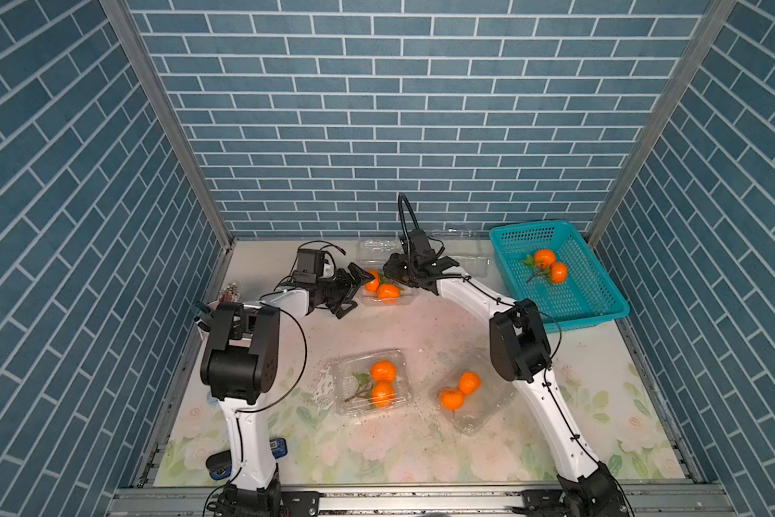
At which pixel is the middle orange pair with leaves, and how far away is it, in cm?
(543, 258), 112.9 cm
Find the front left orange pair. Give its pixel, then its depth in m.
(378, 386), 0.866 m
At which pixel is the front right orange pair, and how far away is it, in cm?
(452, 398), 85.6 cm
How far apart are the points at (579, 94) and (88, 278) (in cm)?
111.5
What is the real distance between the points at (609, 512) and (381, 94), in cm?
101.6
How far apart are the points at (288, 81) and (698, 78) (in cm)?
92.2
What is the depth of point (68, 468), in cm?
65.7
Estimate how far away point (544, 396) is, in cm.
67.2
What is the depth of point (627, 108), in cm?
94.5
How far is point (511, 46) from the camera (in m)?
0.83
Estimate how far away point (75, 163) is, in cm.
67.2
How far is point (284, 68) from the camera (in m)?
0.86
